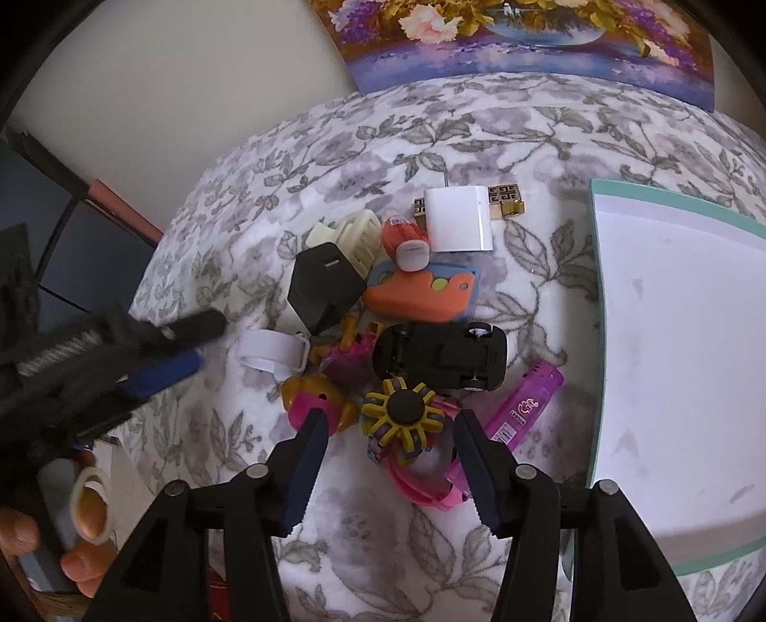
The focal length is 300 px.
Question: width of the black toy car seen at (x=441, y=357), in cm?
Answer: A gripper closing on the black toy car seen at (x=441, y=357) needs an opening of about 3.7 centimeters.

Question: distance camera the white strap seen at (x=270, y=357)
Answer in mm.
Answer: In this image, the depth of the white strap seen at (x=270, y=357) is roughly 171 millimeters.

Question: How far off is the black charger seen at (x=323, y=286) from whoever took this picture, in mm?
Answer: The camera is separated from the black charger seen at (x=323, y=286) by 168 millimeters.

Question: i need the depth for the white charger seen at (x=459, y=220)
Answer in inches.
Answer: The range from the camera to the white charger seen at (x=459, y=220) is 6.6 inches.

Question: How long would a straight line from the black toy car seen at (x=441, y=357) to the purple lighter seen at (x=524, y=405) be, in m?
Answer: Straight-line distance, the black toy car seen at (x=441, y=357) to the purple lighter seen at (x=524, y=405): 0.050 meters.

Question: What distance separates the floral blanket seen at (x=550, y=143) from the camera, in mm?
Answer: From where the picture was taken, the floral blanket seen at (x=550, y=143) is about 192 millimeters away.

